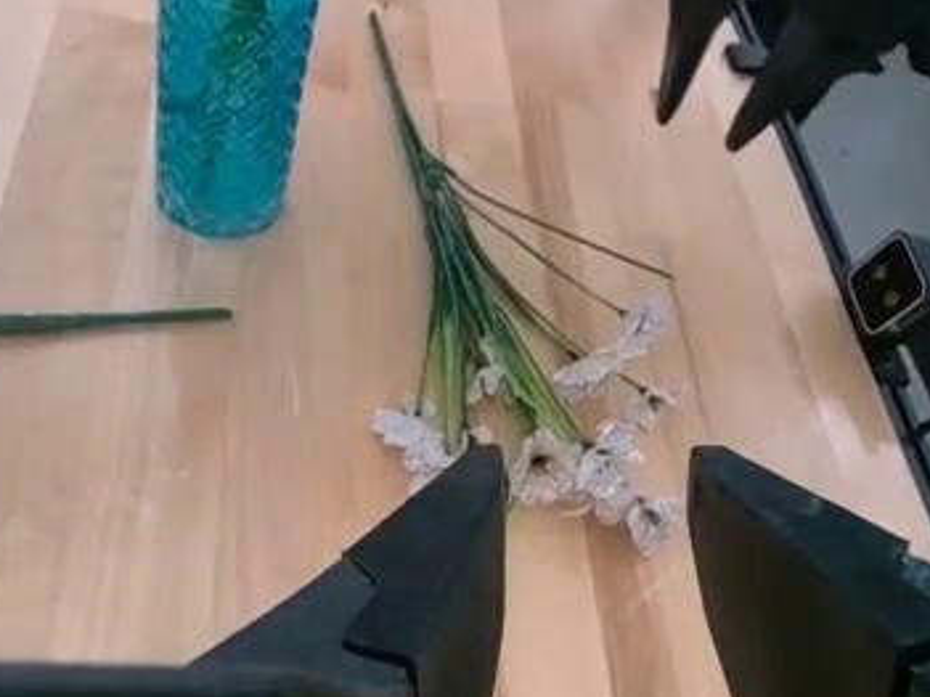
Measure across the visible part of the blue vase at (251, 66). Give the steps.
Actual size ≈ 5.2 cm
Endpoints: (160, 65), (306, 68)
Size in the image = √((306 − 160)² + (68 − 65)²) = 146 px
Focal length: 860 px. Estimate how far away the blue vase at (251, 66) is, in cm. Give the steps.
Depth = focal length × actual size / size in the image = 860 × 5.2 / 146 = 30.6 cm
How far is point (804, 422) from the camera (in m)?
0.427
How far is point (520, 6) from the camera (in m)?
0.557
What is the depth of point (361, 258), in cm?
39.3
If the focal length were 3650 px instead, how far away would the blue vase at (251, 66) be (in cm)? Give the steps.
Depth = focal length × actual size / size in the image = 3650 × 5.2 / 146 = 130.0 cm
